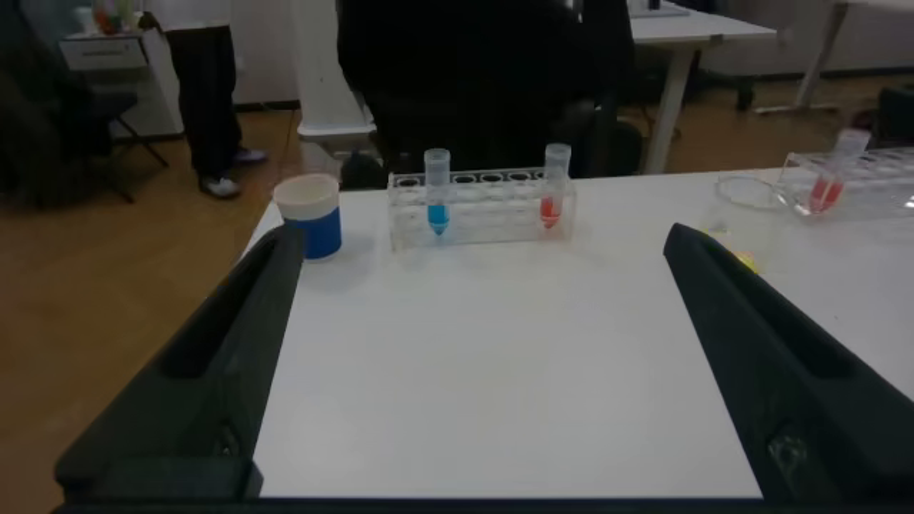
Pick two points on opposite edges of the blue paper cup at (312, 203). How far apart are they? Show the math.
Real size ≈ 10.6 cm
Edges: (298, 176), (337, 252)
Size in pixels = sqrt((337 - 298)^2 + (252 - 176)^2) = 85 px
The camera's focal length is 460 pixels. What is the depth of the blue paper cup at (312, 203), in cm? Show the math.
Depth = focal length * real size / size in pixels = 460 * 10.6 / 85 = 57.4 cm
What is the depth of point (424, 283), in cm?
54.4
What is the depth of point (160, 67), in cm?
267.0
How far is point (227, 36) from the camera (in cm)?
208.2
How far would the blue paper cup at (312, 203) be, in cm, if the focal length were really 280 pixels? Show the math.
Depth = focal length * real size / size in pixels = 280 * 10.6 / 85 = 34.9 cm
